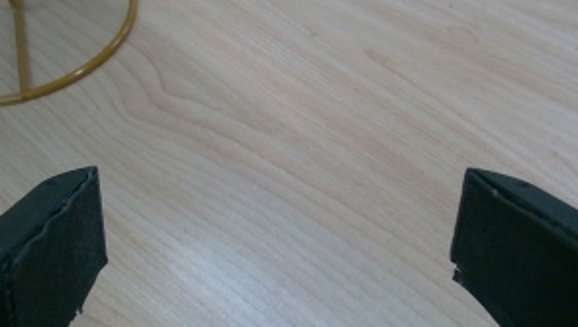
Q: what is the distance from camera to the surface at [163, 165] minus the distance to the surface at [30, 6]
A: -5 cm
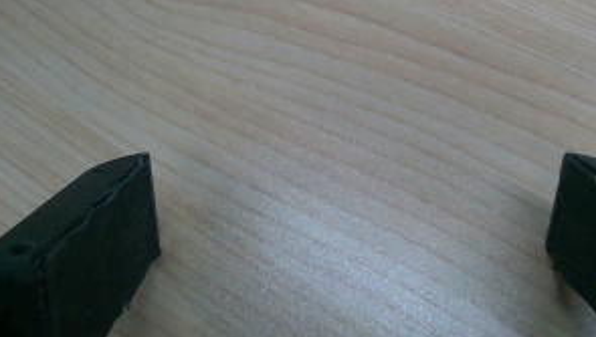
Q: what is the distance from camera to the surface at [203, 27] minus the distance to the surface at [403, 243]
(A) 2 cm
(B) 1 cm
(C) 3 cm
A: C
